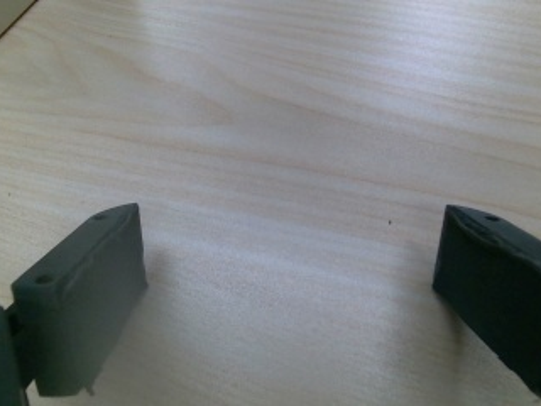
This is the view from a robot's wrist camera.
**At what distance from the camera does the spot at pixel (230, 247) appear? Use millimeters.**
138 mm.

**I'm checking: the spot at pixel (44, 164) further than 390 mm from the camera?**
Nope.

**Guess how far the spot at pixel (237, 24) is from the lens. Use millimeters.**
205 mm.

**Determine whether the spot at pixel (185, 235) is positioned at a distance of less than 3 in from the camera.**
Nope.

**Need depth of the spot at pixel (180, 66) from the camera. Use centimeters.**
18.7 cm.

